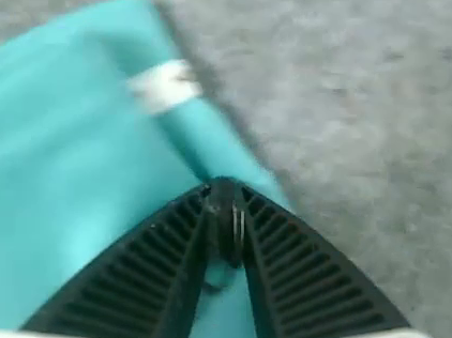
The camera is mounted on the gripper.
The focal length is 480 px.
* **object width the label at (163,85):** 1.5 cm
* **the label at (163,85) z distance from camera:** 12.2 cm
